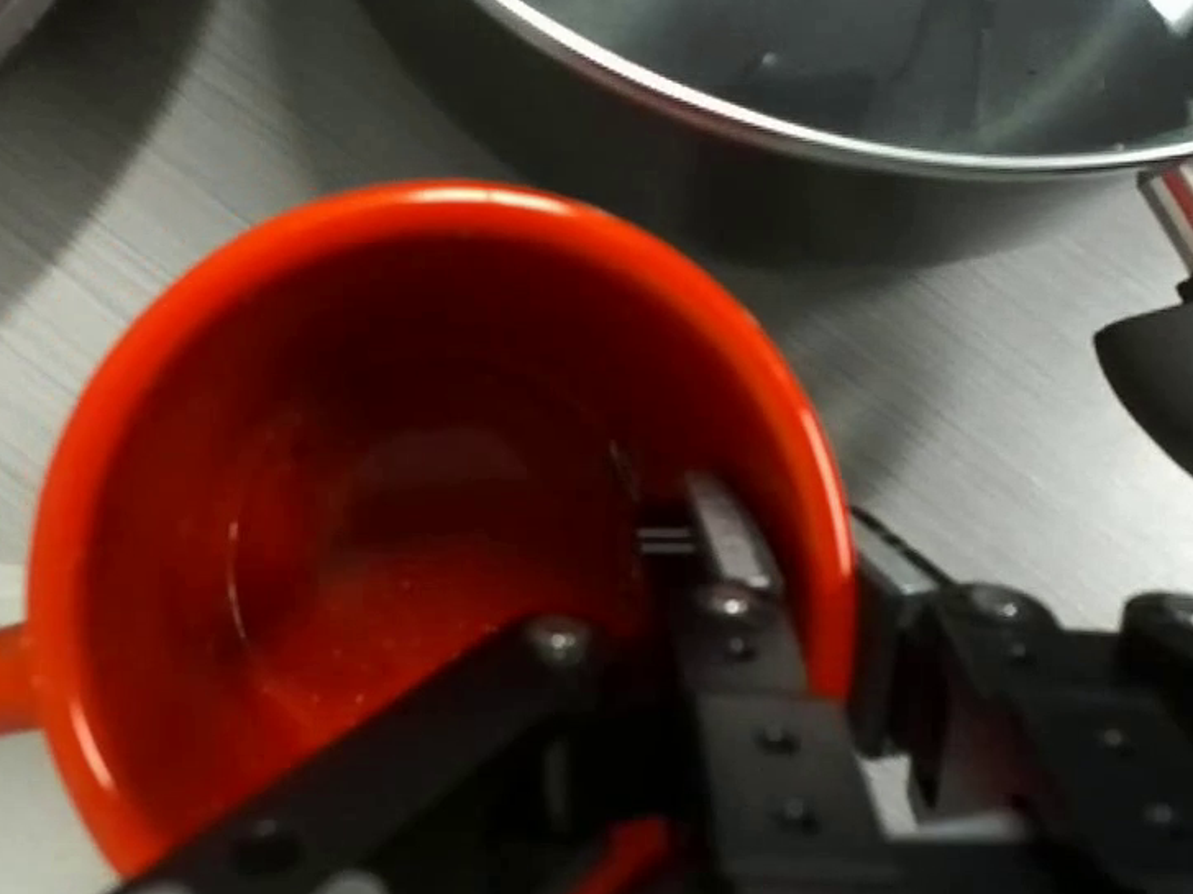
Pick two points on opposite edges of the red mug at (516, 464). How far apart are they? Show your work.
True span ≈ 9.4 cm
Endpoints: (28, 587), (804, 392)
Span in the image = √((804 − 28)² + (587 − 392)²) = 800 px
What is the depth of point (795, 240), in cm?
23.3
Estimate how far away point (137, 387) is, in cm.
14.2
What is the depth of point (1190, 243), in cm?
19.8
